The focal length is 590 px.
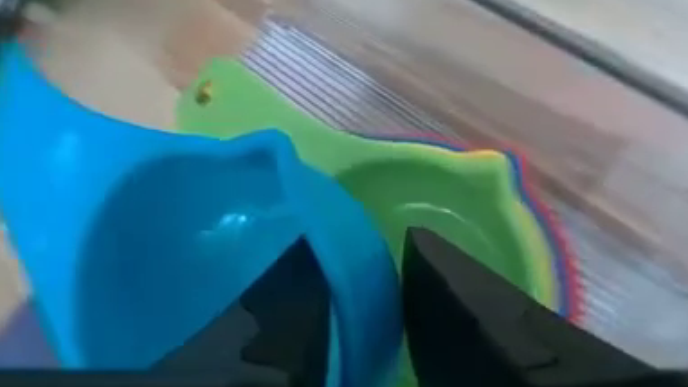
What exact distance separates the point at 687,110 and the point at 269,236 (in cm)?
14.6

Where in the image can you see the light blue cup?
(153, 260)

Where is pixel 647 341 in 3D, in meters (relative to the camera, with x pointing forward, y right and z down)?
(0.192, 0.095, 0.046)

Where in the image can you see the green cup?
(440,195)

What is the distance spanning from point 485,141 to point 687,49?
71 mm

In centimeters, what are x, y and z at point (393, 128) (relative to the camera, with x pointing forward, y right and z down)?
(23.0, 1.9, -2.6)

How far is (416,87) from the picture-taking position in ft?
0.75

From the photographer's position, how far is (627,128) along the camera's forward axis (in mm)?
199

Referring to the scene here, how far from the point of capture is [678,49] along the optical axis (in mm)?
195

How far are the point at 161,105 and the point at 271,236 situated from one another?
0.17 metres

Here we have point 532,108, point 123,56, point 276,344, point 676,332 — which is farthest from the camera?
point 123,56

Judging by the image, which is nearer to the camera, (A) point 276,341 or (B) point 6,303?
(A) point 276,341

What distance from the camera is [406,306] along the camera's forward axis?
104mm

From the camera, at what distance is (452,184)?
0.16m

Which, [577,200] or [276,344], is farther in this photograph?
[577,200]

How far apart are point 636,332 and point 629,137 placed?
0.06 meters

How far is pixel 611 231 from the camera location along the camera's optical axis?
0.650 ft

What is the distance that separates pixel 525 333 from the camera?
0.226 ft

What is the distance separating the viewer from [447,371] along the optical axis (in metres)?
0.09
